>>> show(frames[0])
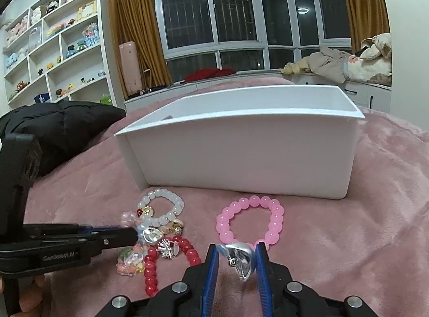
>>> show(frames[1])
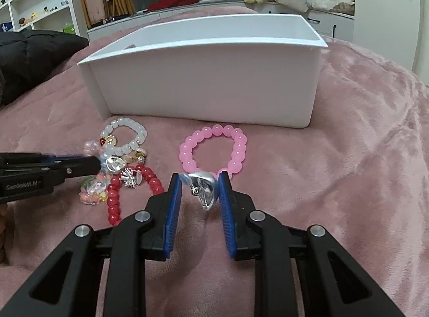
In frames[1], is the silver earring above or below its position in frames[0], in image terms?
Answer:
Above.
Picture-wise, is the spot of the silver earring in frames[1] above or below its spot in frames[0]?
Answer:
Above.
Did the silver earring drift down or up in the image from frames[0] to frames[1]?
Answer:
Up.
